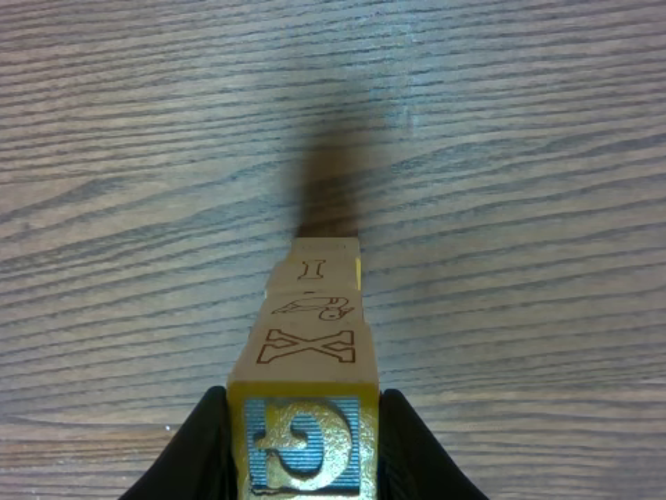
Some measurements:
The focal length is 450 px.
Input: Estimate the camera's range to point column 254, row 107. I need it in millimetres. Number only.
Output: 187
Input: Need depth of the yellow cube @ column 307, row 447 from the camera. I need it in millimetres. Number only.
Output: 87
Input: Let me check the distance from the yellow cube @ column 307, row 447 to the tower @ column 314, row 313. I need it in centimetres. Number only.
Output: 4.1
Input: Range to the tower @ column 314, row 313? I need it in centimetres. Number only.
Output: 12.2
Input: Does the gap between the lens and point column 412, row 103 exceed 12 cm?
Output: Yes
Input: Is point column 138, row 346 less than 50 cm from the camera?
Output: Yes
